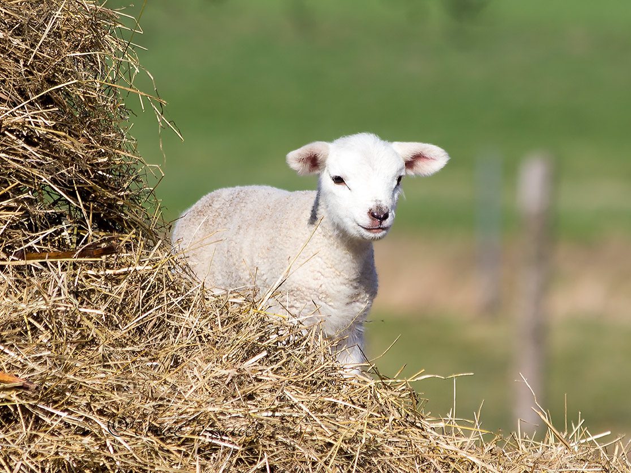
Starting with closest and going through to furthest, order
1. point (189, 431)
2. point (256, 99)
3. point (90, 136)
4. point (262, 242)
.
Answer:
point (189, 431), point (90, 136), point (262, 242), point (256, 99)

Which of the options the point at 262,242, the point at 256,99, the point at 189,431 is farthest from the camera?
the point at 256,99

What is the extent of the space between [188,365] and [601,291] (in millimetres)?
22885

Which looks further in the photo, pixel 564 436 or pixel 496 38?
pixel 496 38

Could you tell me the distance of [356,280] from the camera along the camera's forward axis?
31.1ft

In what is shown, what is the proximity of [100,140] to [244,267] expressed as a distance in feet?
9.11

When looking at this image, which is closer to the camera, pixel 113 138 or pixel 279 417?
pixel 279 417

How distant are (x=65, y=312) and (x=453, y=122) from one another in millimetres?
54798

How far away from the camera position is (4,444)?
5295mm

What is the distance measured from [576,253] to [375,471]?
1013 inches

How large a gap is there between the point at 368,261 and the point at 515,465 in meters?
3.09

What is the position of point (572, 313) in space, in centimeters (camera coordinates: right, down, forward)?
(468, 141, 2871)

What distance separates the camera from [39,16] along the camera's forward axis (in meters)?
6.92

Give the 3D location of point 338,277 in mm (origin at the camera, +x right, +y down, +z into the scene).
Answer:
(136, 247, 9391)

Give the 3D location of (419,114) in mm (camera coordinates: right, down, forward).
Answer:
(4078, -4791, 61725)

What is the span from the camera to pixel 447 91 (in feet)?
222

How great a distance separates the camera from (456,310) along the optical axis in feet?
98.1

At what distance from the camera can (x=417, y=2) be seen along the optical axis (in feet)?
32.7

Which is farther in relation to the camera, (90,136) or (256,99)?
(256,99)

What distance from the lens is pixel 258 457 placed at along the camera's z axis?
5843 millimetres

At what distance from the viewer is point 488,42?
75.3 meters

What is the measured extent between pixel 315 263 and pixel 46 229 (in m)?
2.92

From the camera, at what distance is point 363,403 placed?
657 centimetres
